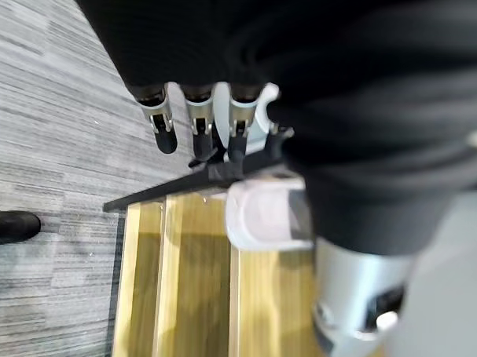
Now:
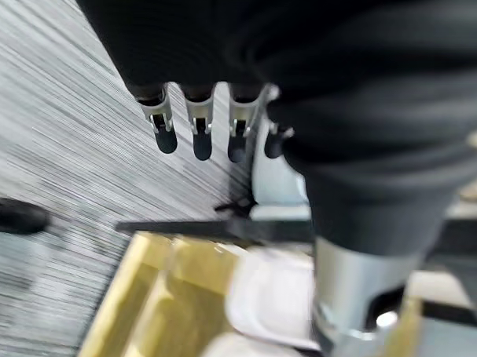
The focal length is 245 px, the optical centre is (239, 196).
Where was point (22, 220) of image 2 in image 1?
[14, 227]
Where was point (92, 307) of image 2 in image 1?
[111, 283]
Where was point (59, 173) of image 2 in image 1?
[28, 173]
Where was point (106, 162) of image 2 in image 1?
[69, 150]
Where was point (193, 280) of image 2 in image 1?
[195, 230]
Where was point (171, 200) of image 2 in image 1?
[147, 170]
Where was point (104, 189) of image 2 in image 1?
[79, 177]
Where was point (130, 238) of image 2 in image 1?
[122, 214]
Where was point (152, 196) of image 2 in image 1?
[128, 171]
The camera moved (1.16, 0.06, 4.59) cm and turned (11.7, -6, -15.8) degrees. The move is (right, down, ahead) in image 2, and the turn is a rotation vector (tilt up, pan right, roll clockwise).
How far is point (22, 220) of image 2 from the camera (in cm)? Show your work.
Match in image 1: (14, 227)
Lens distortion: small
Without the rotation = (14, 227) rotated by (-11.7, 6, 15.8) degrees = (47, 218)
Disparity in x = 47 - 22 = 25 px
Pixels from centre = 47 - 239 = -192 px
Depth = (focal length * move right - pixels from centre * move ahead) / disparity = (245 * 1.16 - (-192) * 4.59) / 25 = (284.2 - (-881.28)) / 25 = 1165.48 / 25 = 46.6 cm
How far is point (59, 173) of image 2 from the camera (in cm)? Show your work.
Match in image 1: (28, 173)
Lens distortion: small
Without the rotation = (28, 173) rotated by (-11.7, 6, 15.8) degrees = (78, 174)
Disparity in x = 78 - 59 = 19 px
Pixels from centre = 78 - 239 = -161 px
Depth = (focal length * move right - pixels from centre * move ahead) / disparity = (245 * 1.16 - (-161) * 4.59) / 19 = (284.2 - (-738.99)) / 19 = 1023.19 / 19 = 53.9 cm
